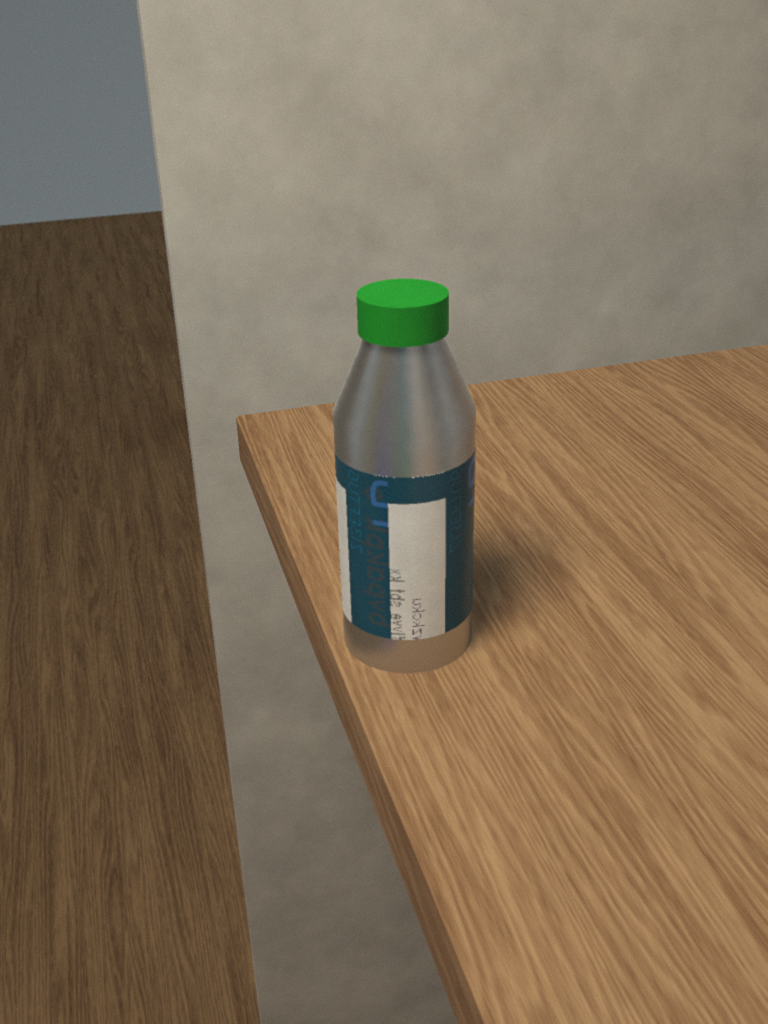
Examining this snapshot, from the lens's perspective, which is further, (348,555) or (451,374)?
(348,555)

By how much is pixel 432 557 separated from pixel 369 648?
0.046 metres

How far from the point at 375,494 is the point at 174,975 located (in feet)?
3.792

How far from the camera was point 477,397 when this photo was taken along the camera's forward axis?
61.8 centimetres

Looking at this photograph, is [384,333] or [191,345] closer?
[384,333]

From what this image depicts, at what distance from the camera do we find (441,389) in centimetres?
35.7

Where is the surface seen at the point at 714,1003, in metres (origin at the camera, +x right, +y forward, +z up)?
(0.084, 0.279, -0.125)

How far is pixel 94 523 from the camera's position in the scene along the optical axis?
2318mm

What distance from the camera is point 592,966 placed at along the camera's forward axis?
29.0 centimetres

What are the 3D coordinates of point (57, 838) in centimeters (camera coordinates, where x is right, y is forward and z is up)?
(-45.7, 154.0, -45.7)

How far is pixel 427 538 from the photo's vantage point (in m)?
0.374

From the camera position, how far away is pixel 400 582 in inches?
15.01

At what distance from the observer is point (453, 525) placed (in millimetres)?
377

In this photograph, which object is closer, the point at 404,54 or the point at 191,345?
the point at 404,54

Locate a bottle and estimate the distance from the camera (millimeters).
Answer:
(405,483), 362 millimeters

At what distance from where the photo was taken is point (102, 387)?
9.729 feet

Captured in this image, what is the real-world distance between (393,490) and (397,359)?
0.043 metres

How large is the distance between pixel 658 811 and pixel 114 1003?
116.0 cm
